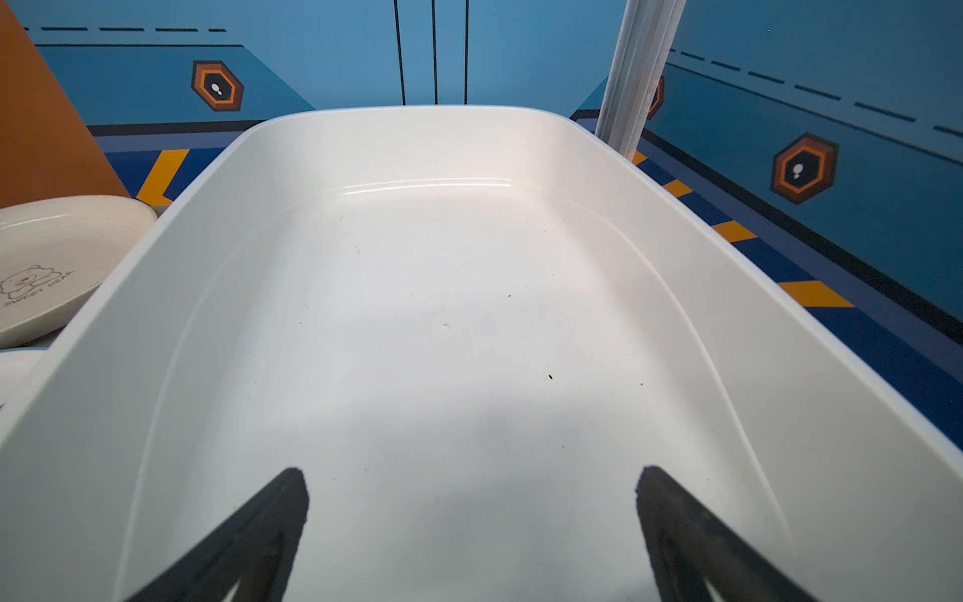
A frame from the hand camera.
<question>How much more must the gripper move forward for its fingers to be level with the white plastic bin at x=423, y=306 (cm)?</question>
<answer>18 centimeters</answer>
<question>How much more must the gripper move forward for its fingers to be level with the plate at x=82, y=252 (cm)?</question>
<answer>24 centimeters</answer>
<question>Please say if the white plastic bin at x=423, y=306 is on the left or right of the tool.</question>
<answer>left</answer>
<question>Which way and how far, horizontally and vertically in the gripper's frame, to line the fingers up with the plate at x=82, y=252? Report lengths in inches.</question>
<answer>14 inches to the left and 1 inch down</answer>
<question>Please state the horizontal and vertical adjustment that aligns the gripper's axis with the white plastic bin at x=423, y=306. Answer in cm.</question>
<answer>4 centimeters to the left and 5 centimeters down</answer>
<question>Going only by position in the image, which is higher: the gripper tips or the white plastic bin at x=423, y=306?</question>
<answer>the white plastic bin at x=423, y=306</answer>
